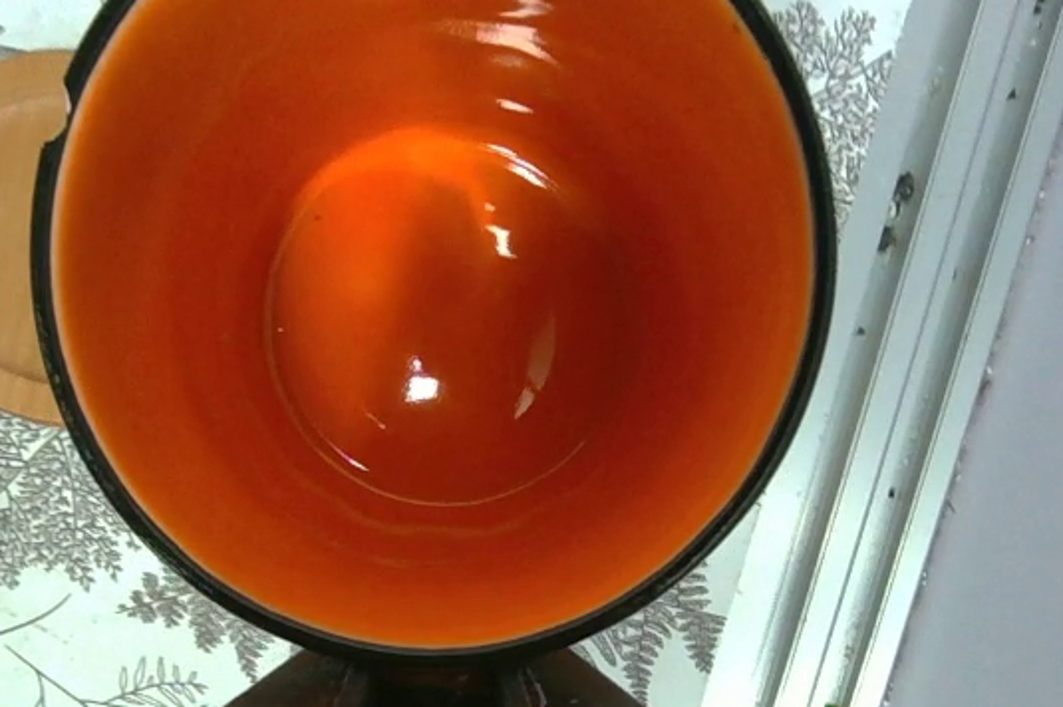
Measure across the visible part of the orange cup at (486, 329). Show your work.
Real size ≈ 8.5 cm
Edges: (40, 329), (825, 329)
Size in pixels = 825 − 40 = 785 px
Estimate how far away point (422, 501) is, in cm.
13.8
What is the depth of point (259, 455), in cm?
12.6
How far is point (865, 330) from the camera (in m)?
0.22
